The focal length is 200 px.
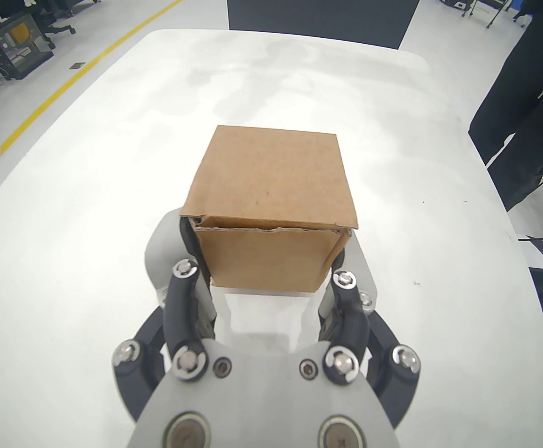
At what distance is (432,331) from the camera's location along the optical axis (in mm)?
154

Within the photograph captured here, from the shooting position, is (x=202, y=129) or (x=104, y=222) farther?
(x=202, y=129)

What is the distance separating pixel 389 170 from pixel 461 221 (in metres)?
0.09

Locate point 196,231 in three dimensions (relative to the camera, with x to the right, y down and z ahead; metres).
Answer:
(-0.032, 0.002, 0.094)

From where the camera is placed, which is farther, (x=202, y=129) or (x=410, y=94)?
(x=410, y=94)

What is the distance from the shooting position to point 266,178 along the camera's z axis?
0.11 metres

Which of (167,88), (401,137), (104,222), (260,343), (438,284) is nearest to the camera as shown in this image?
(260,343)

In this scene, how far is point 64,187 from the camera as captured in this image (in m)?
0.21

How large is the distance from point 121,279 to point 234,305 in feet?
0.34

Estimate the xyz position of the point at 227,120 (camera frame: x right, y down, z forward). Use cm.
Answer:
(-5.0, -14.4, 27.1)

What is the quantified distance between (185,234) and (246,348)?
0.10 m

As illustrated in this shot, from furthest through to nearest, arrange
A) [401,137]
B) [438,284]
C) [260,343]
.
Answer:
[401,137] → [438,284] → [260,343]

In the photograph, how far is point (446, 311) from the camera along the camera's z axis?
160mm

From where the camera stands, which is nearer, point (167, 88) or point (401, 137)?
point (401, 137)

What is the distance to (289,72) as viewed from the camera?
1.095 ft

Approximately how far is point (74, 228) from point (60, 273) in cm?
4.5

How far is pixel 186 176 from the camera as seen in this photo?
225 mm

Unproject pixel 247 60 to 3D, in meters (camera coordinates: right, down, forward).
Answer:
(-0.032, -0.296, 0.350)

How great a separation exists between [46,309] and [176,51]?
45.7cm

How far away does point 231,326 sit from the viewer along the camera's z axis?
0.510 feet

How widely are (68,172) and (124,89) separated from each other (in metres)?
0.17

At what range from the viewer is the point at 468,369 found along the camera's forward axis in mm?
139

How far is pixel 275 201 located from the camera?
96 millimetres
